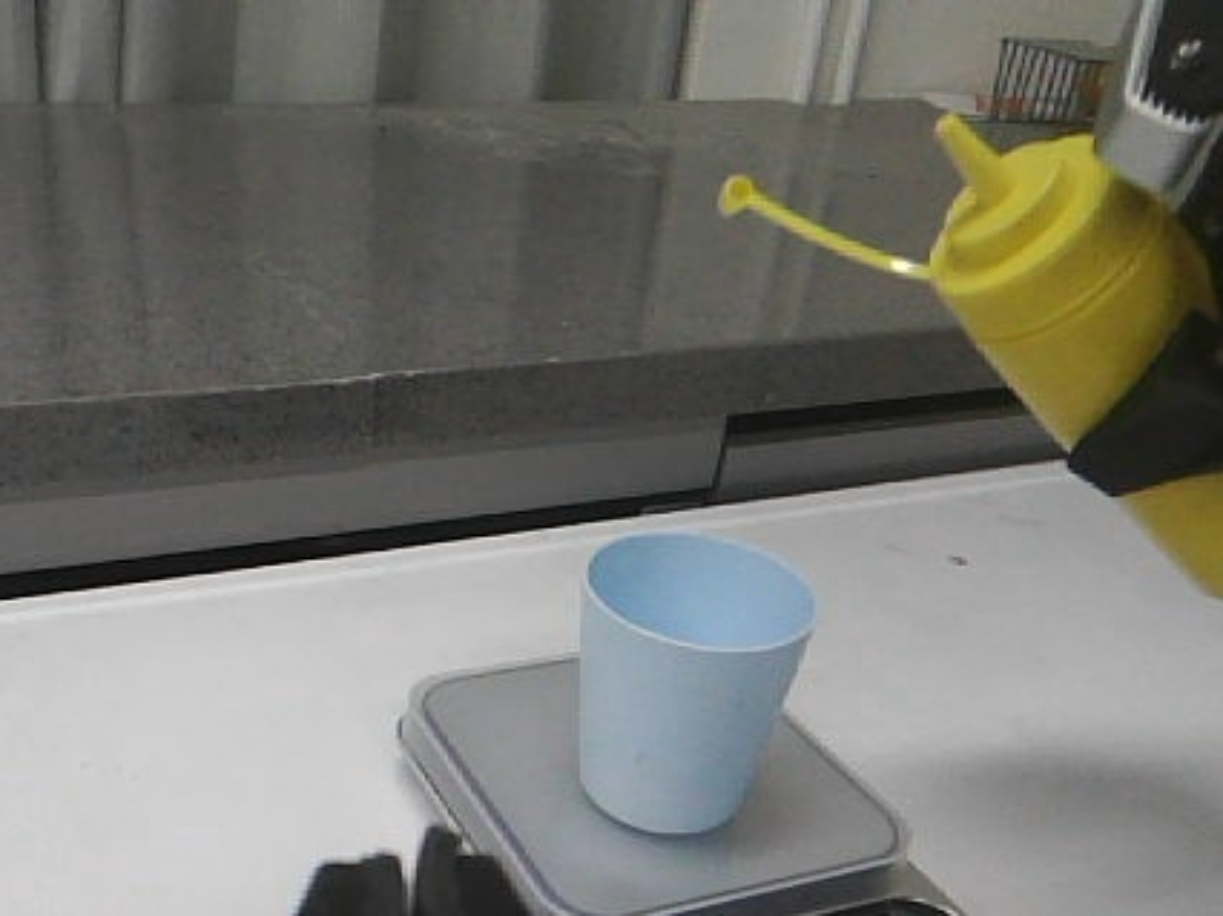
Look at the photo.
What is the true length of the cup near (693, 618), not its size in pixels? 10.1cm
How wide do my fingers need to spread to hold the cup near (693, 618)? 6.4cm
